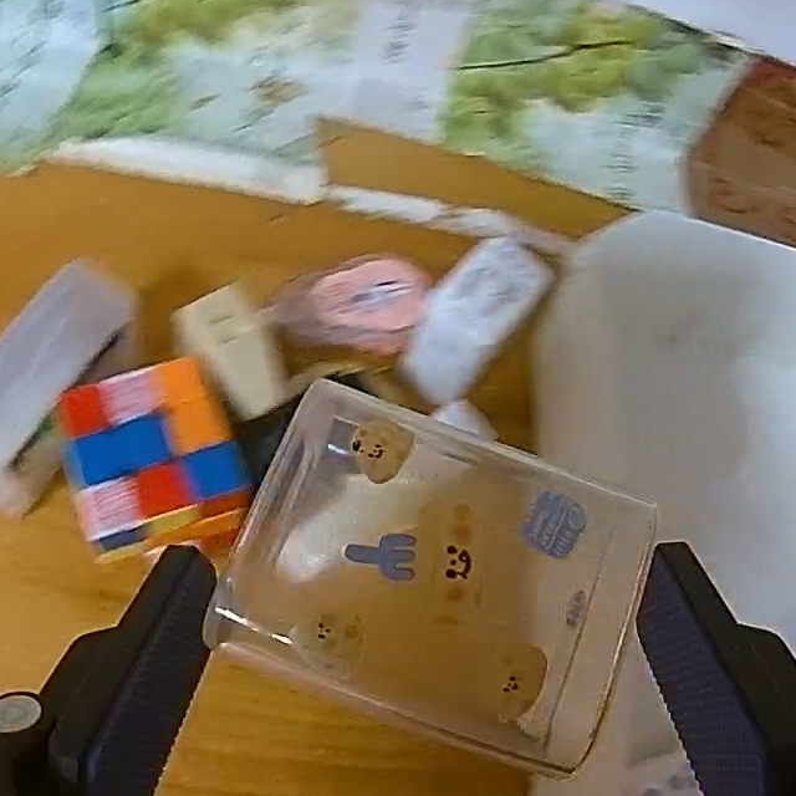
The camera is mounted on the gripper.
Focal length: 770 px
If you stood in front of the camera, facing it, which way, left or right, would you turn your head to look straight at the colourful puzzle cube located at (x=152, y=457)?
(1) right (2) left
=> (1) right
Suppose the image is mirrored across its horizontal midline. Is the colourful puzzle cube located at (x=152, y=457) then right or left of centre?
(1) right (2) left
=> (2) left
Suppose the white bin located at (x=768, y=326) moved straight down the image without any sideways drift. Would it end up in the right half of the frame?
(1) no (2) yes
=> (2) yes
